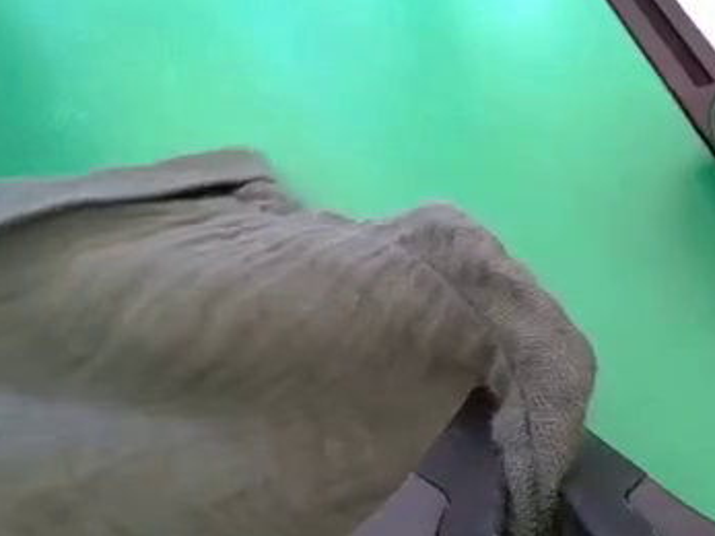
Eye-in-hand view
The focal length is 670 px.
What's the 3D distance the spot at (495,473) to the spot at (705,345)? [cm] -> Roughly 11.1 cm.
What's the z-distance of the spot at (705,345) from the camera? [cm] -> Estimated at 15.7 cm.
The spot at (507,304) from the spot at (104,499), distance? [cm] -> About 9.5 cm.
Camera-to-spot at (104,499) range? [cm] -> About 14.3 cm from the camera.
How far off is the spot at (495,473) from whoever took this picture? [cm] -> Depth: 7.2 cm.
